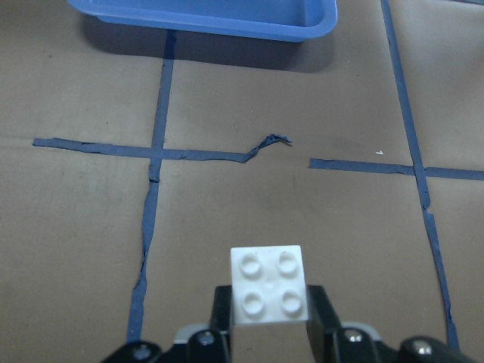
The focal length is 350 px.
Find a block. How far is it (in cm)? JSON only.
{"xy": [268, 274], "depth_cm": 14.7}
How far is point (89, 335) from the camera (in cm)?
24.1
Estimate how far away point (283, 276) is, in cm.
14.6
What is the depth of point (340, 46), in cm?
38.0
